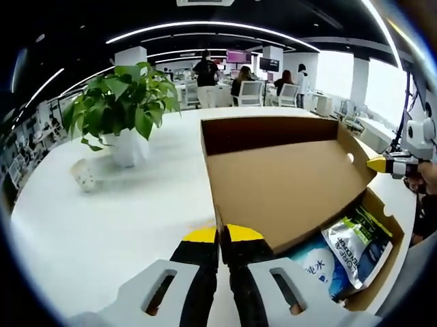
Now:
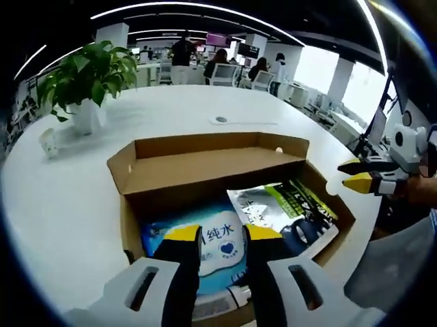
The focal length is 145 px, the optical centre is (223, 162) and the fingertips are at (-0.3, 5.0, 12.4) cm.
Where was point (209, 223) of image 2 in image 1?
[305, 262]
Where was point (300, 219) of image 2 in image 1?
[370, 242]
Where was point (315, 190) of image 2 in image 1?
[374, 213]
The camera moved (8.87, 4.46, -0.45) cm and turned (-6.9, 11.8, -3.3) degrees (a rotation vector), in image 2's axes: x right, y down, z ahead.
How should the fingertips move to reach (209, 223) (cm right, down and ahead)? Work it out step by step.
Same point in image 1: (305, 262)
Lens distortion: too large to triangulate
Depth ≈ 17.2 cm
Right of the camera ≈ -1.8 cm
Down from the camera ≈ 7.9 cm
From the fingertips = (right, down, depth) − fingertips = (-1.8, 7.9, 17.2) − (-0.3, 5.0, 12.4) = (-1.5, 2.9, 4.8) cm
Between the fingers? no
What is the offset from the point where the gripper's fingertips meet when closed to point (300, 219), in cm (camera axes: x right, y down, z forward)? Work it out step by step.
Same point in image 1: (370, 242)
Lens distortion: too large to triangulate
Depth ≈ 16.4 cm
Right of the camera ≈ 10.4 cm
Down from the camera ≈ 7.7 cm
From the fingertips = (right, down, depth) − fingertips = (10.4, 7.7, 16.4) − (-0.3, 5.0, 12.4) = (10.7, 2.7, 4.0) cm
Between the fingers? no
